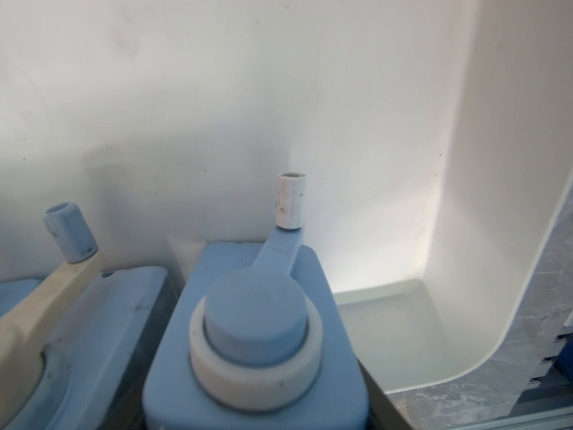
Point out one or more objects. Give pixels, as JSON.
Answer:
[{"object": "blue sharpener", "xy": [253, 337]}]

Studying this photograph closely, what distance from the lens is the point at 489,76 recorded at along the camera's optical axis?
0.336ft

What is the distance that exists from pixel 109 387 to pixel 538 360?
1.017 feet

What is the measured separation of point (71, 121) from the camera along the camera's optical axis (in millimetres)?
84

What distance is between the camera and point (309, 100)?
0.330 ft

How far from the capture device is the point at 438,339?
0.145 metres

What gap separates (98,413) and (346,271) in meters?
0.120

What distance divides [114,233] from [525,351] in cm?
30.4

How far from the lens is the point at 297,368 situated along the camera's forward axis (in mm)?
58

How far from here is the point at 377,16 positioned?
3.67 inches

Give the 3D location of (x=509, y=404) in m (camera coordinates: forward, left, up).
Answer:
(0.264, -0.202, -0.163)

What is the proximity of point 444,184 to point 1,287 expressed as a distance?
212 millimetres

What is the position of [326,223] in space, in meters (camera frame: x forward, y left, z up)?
(0.128, -0.019, -0.004)

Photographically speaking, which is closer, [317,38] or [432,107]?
[317,38]

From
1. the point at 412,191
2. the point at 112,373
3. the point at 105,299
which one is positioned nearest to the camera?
the point at 112,373

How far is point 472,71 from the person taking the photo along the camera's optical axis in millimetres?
107

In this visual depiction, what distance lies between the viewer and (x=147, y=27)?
7.8 centimetres
